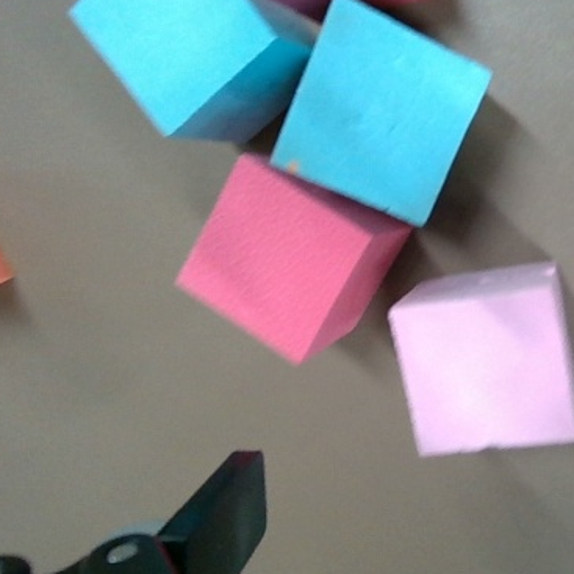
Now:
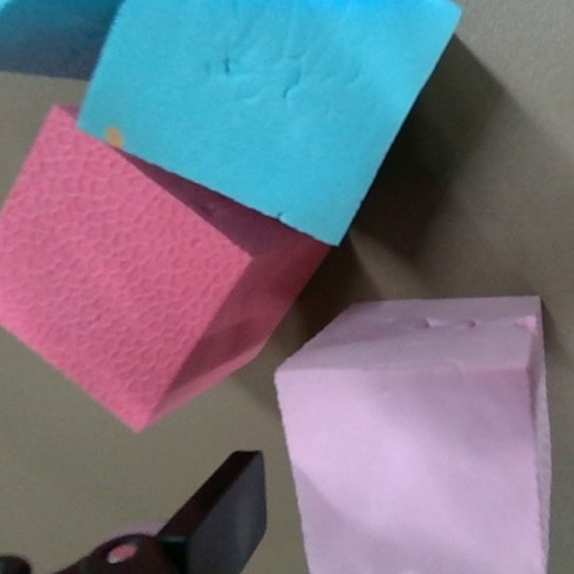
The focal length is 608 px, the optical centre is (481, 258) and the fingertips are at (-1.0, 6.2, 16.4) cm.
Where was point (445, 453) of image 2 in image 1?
[504, 351]
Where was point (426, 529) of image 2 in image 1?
[496, 405]
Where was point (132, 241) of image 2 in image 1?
[291, 236]
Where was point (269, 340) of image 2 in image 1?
[364, 314]
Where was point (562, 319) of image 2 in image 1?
[571, 276]
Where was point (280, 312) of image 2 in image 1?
[373, 290]
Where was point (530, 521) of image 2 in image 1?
[564, 392]
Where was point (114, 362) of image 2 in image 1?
[282, 317]
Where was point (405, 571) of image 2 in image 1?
[485, 437]
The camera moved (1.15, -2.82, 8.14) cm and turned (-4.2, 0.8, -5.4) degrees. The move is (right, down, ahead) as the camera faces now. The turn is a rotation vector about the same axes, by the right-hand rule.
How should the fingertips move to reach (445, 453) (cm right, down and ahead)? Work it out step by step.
Match in image 1: (504, 351)
Lens distortion: small
With the camera's turn undone = (504, 351) rotated by (4.2, -0.8, 5.4) degrees = (489, 307)
Disparity in y = 307 - 453 = -146 px
Pixels from centre = 307 - 258 = 49 px
Depth = (focal length * move down - pixels from centre * move ahead) / disparity = (608 * (-2.82) - 49 * 8.14) / (-146) = (-1714.56 - 398.86) / (-146) = -2113.42 / (-146) = 14.5 cm
Right of the camera = (x - centre x) * depth / focal length = (445 - 481) * 14.5 / 608 = -0.9 cm
Down from the camera = (y - centre y) * depth / focal length = (453 - 258) * 14.5 / 608 = 4.7 cm
From the fingertips = (right, down, depth) - fingertips = (-0.9, 4.7, 14.5) - (-1.0, 6.2, 16.4) = (0.1, -1.5, -1.9) cm
Between the fingers? maybe
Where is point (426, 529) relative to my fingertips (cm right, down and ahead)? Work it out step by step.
Match in image 1: (496, 405)
Lens distortion: small
With the camera's turn undone = (496, 405) rotated by (4.2, -0.8, 5.4) degrees = (476, 359)
Disparity in y = 359 - 529 = -170 px
Pixels from centre = 359 - 258 = 101 px
Depth = (focal length * move down - pixels from centre * move ahead) / disparity = (608 * (-2.82) - 101 * 8.14) / (-170) = (-1714.56 - 822.14) / (-170) = -2536.7 / (-170) = 14.9 cm
Right of the camera = (x - centre x) * depth / focal length = (426 - 481) * 14.9 / 608 = -1.3 cm
Down from the camera = (y - centre y) * depth / focal length = (529 - 258) * 14.9 / 608 = 6.6 cm
From the fingertips = (right, down, depth) - fingertips = (-1.3, 6.6, 14.9) - (-1.0, 6.2, 16.4) = (-0.3, 0.4, -1.5) cm
Between the fingers? yes
